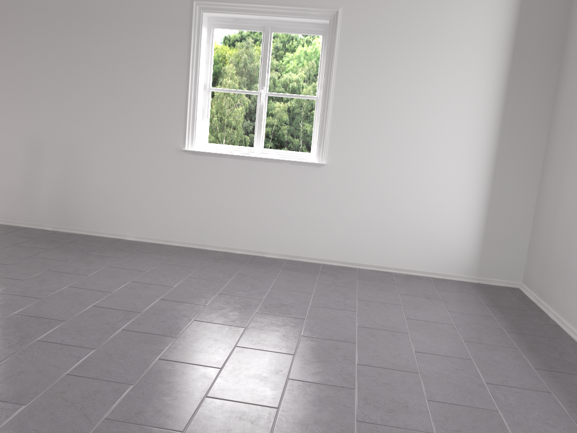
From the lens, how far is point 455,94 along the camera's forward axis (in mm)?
3953

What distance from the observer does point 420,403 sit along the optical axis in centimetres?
212

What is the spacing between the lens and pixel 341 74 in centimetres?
405

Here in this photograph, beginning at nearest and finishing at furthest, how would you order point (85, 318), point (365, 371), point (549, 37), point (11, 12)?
1. point (365, 371)
2. point (85, 318)
3. point (549, 37)
4. point (11, 12)

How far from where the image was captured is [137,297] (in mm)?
3079

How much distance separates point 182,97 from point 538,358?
3.27 metres

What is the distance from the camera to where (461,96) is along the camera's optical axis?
395 centimetres

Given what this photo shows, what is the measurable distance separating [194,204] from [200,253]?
44 cm

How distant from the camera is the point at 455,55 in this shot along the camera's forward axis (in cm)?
391

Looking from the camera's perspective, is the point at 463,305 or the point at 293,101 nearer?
the point at 463,305

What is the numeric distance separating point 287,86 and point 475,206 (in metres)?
1.87

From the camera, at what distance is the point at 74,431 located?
1727 millimetres

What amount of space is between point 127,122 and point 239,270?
1.69 meters

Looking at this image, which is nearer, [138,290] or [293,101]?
[138,290]

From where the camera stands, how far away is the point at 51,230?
4.59 meters

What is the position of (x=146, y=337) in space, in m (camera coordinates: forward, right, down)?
(2.52, -0.72, 0.61)

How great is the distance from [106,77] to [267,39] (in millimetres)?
1436

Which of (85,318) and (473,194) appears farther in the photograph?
(473,194)

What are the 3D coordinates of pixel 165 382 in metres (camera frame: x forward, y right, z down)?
(2.10, -0.52, 0.70)

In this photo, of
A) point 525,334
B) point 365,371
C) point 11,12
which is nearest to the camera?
point 365,371

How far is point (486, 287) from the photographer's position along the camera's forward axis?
4.04 m

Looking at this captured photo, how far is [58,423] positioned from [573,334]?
2888 millimetres

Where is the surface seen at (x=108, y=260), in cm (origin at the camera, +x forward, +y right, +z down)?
(382, -137, 33)
